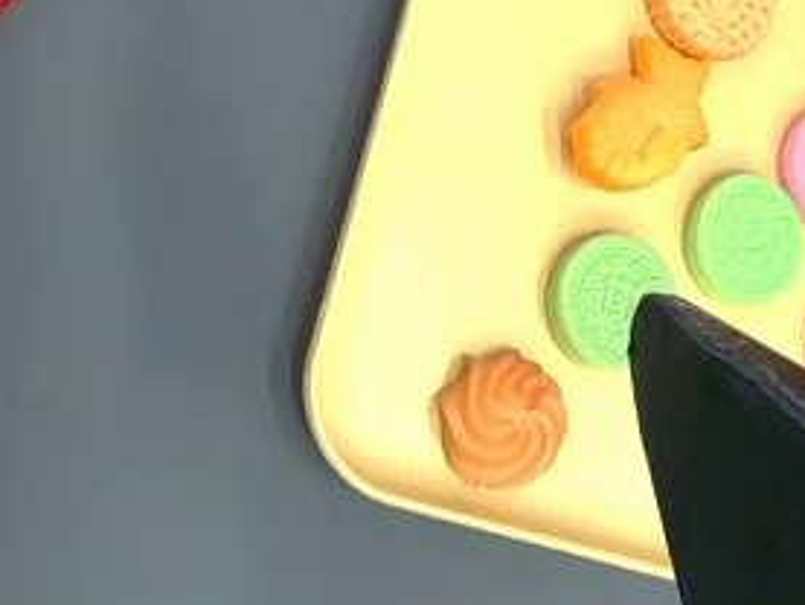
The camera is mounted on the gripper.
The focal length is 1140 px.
Input: Hey, how wide's the swirl cookie located at 501,417?
Output: 4.0 cm wide.
Input: Give the 3D distance separating the yellow tray located at 521,10 and the swirl cookie located at 501,417.
Output: Approximately 12.9 cm.
Input: Estimate how far from the lens the swirl cookie located at 501,417 is.
Output: Close to 33.7 cm.
